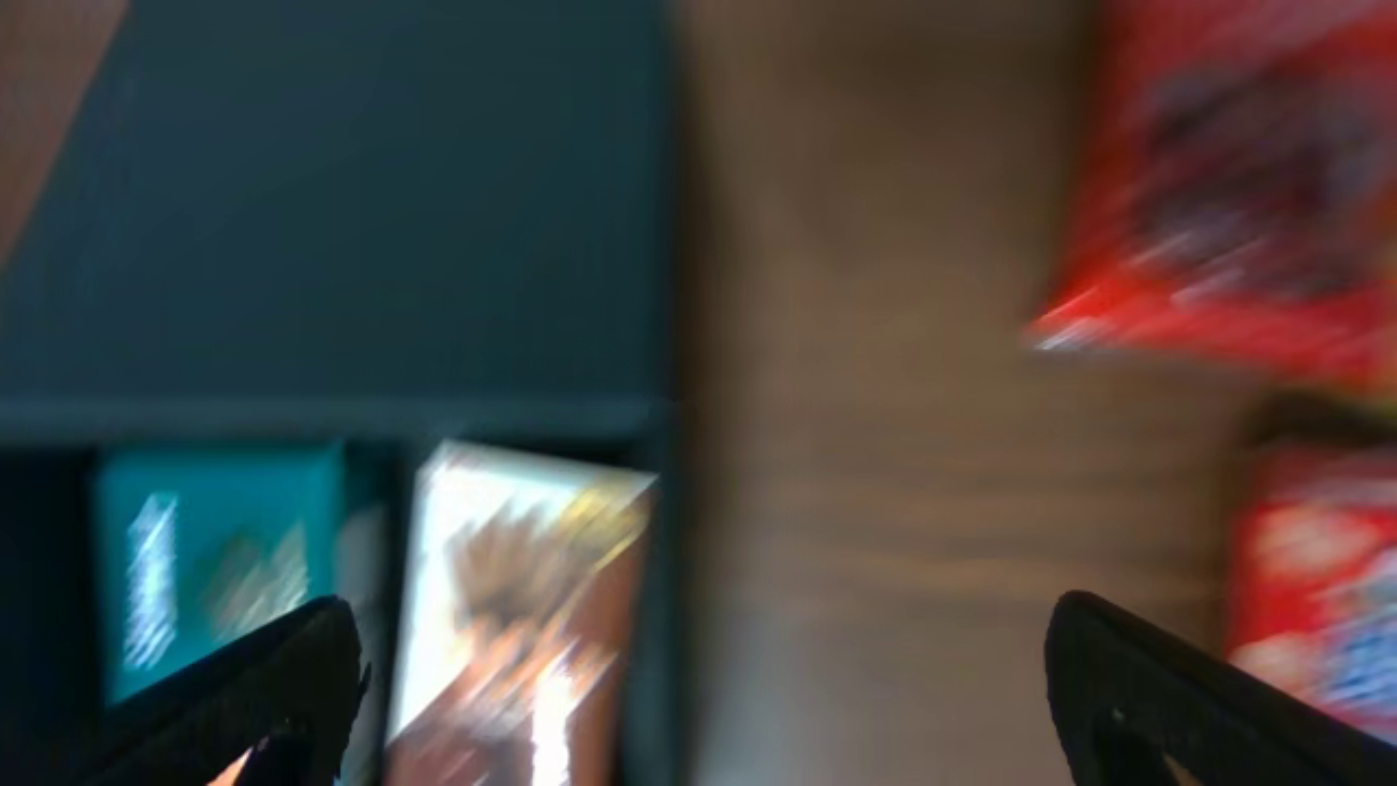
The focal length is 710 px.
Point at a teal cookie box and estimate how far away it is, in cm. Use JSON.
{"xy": [221, 516], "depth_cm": 22.8}
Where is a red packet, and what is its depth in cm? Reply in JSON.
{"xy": [1230, 241], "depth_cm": 22.3}
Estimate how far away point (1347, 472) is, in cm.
21.7
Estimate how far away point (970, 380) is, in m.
0.257
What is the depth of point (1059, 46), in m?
0.250
